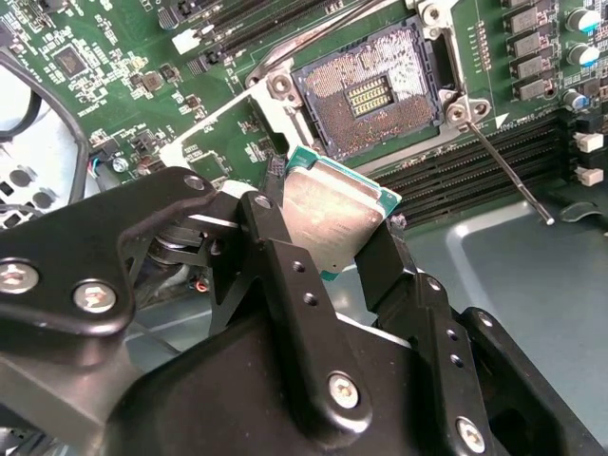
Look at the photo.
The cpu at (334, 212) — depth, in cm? 14.3 centimeters
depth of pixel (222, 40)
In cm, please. 16.3 centimeters
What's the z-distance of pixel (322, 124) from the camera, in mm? 185 millimeters
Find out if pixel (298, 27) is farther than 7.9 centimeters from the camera Yes
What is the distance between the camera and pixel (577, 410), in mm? 133 millimeters
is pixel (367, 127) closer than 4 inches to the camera No
